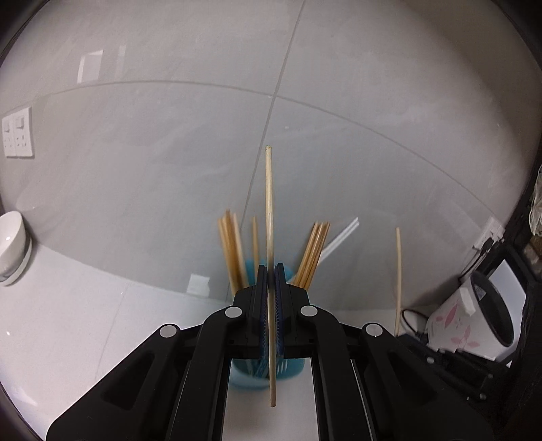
Operator: Tell me if the spot at (330, 243) is nearer to the camera than 15 centimetres. Return a boolean.
Robot: False
Operator: Tell me if the spot at (250, 60) is nearer to the camera than 10 centimetres. Return a boolean.
Robot: False
Operator: Tell me if the spot at (288, 145) is nearer to the camera than 10 centimetres. Return a boolean.
Robot: False
Operator: Tell me if the spot at (318, 91) is nearer to the camera than 30 centimetres. Return a boolean.
Robot: True
Operator: Tell me if the spot at (354, 247) is nearer to the camera than 60 centimetres. Return a boolean.
Robot: True
Operator: Tell me if the spot at (250, 337) is nearer to the camera than 20 centimetres. Return a boolean.
Robot: True
